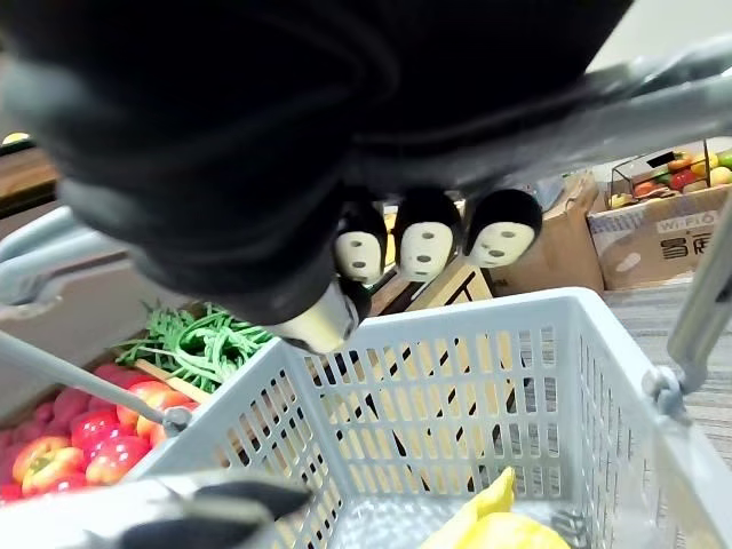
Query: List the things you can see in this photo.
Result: A grey plastic basket with something yellow in it, a black robotic hand with pale fingertips, red apples, green beans, cardboard boxes and a wire basket of fruit.
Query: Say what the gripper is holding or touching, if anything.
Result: Nothing that can be clearly seen.
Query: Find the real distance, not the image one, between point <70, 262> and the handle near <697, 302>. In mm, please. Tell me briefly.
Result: Just about 160 mm.
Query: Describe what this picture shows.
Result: A black robotic hand with pale fingertips hovers over a grey plastic shopping basket with a yellow item inside, with red fruit and green beans to the left and cardboard boxes behind.
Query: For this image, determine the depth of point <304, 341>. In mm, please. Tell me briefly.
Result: Approximately 94 mm.
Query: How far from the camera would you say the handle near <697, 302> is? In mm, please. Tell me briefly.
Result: Its depth is about 92 mm.
